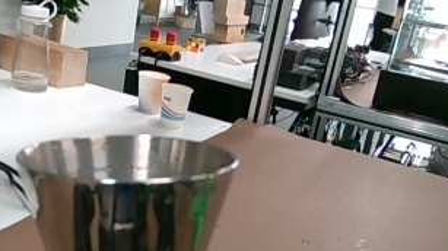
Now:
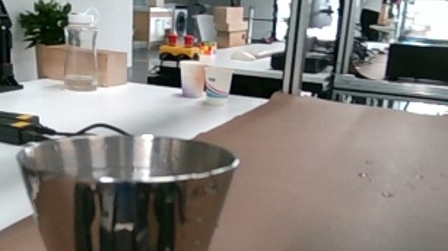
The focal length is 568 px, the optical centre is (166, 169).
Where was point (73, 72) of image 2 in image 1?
[22, 67]
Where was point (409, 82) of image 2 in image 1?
[397, 114]
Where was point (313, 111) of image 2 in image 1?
[275, 147]
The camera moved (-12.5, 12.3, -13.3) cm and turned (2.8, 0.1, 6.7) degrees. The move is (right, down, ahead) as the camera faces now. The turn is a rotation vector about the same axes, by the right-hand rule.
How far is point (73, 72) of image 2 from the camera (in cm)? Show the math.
Match in image 1: (22, 67)
Lens distortion: small
Corrected for the turn = (22, 67) rotated by (-2.8, -0.1, -6.7) degrees = (13, 113)
Shift in x = 13 - 73 = -60 px
Pixels from centre = 13 - 166 = -153 px
Depth = (focal length × move right - pixels from centre × move ahead) / shift = (568 × (-12.5) - (-153) × (-13.3)) / (-60) = (-7100 - 2034.9) / (-60) = -9134.9 / (-60) = 152.2 cm
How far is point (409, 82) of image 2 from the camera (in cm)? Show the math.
Match in image 1: (397, 114)
Lens distortion: small
Corrected for the turn = (397, 114) rotated by (-2.8, -0.1, -6.7) degrees = (388, 116)
Shift in y = 116 - 82 = 34 px
Pixels from centre = 116 - 169 = -53 px
Depth = (focal length × move down - pixels from centre × move ahead) / shift = (568 × 12.3 - (-53) × (-13.3)) / 34 = (6986.4 - 704.9) / 34 = 6281.5 / 34 = 184.8 cm
